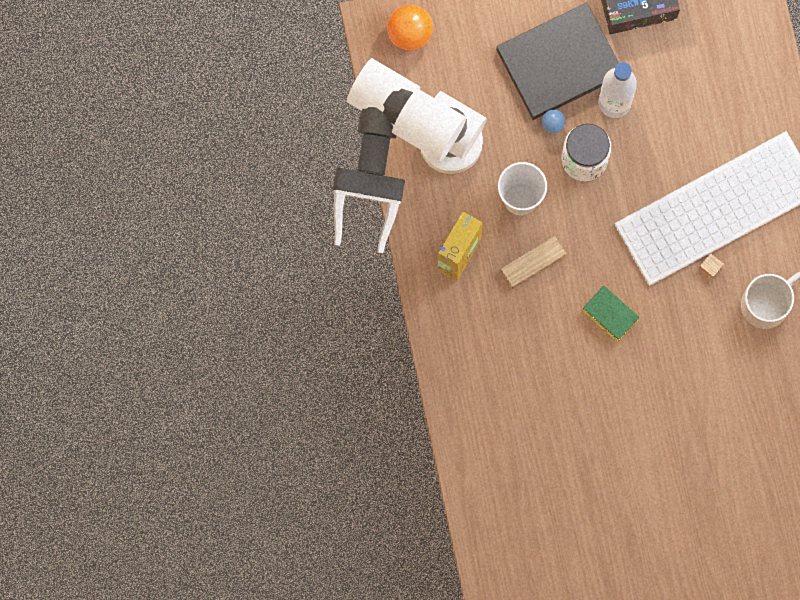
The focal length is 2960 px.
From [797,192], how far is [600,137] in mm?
383

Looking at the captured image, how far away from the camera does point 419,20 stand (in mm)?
5344

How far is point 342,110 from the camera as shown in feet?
20.88

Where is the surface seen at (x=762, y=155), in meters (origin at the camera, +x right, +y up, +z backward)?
(0.657, 0.262, -5.353)

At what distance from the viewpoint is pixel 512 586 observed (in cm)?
524.0

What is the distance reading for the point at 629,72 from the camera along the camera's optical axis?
5162mm

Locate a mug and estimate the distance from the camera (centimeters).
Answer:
(768, 300), 532.0 centimeters

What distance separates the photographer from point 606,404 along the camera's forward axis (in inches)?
208.44

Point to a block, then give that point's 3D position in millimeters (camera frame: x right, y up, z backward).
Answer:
[533,262], at (240, 67, -5318)

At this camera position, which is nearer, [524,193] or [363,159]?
[363,159]

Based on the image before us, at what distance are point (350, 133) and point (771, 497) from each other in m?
1.51

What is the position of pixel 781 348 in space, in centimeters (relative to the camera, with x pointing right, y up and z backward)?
(68.5, -8.7, -530.9)

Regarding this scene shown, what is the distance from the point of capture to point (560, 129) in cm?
535.3

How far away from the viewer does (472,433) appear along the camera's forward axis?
17.347 feet

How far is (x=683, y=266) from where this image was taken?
5.32 meters

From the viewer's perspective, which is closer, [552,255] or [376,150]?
[376,150]

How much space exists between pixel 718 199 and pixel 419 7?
2.112ft

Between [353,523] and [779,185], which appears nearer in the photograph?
[779,185]

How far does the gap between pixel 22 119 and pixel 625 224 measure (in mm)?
1620
